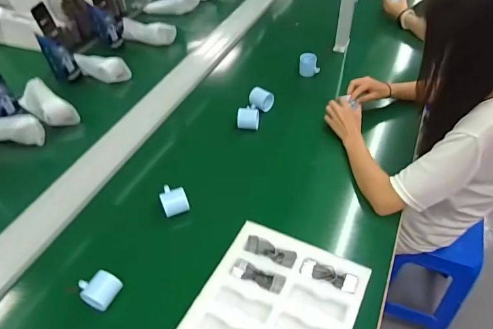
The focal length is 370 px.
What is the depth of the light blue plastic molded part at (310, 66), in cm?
123.8
